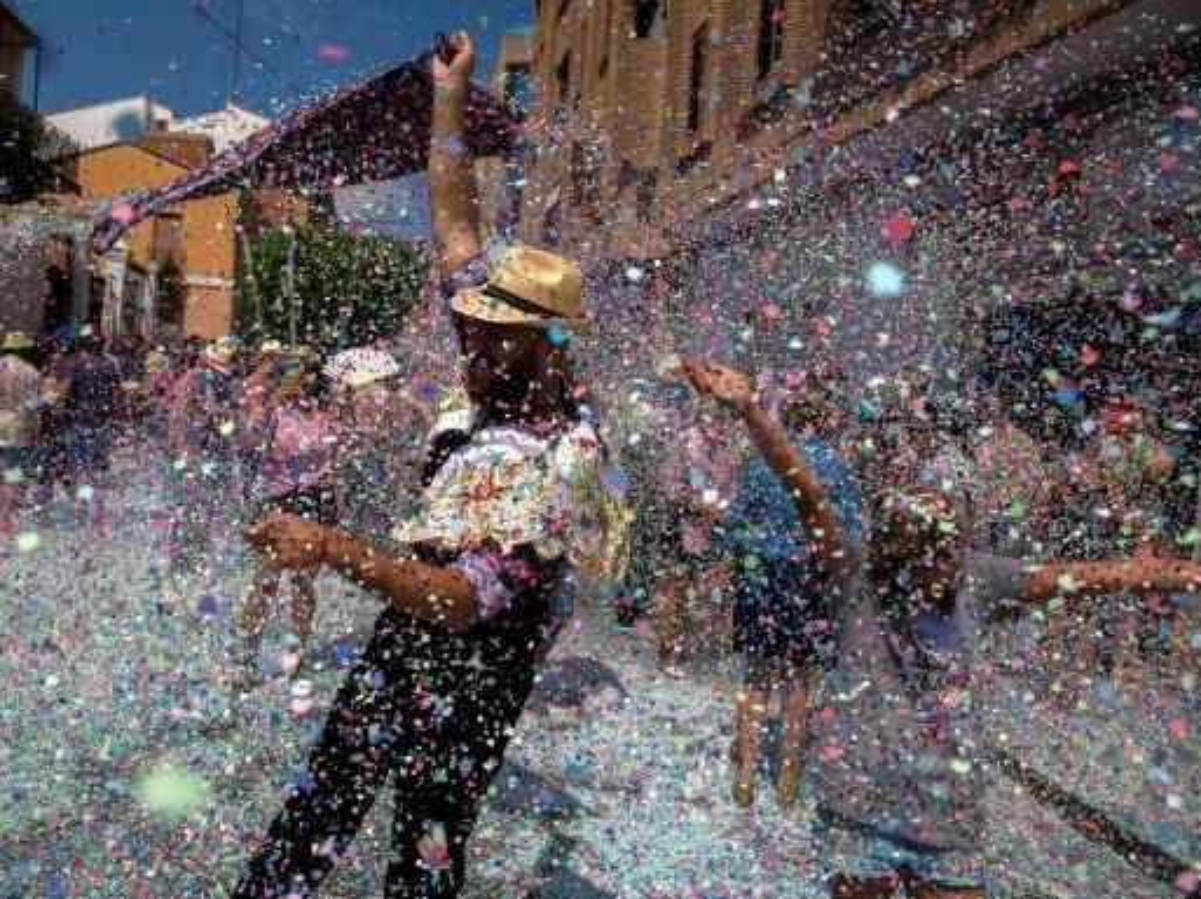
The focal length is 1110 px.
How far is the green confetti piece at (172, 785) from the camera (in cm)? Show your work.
Edges: (135, 788), (209, 788)
True size ≈ 24.2 cm
Apparent size = 209 - 135 = 74 px
Depth = focal length * true size / apparent size = 1110 * 24.2 / 74 = 363.0 cm
